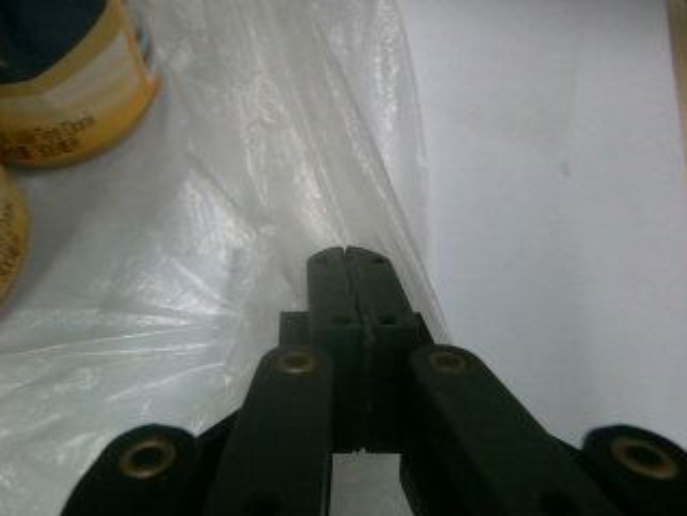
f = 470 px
Next, the distance between the spot at x=185, y=213 and the spot at x=550, y=67. Report lengths in mm. Format: JSON
Answer:
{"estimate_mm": 129}
Not the pixel distance, the real one: how far is the spot at x=28, y=471 from the spot at x=619, y=373, in mm? Format: JSON
Answer:
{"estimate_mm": 132}
What's the depth to the spot at x=48, y=293, in mm? Format: JSON
Answer:
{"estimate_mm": 104}
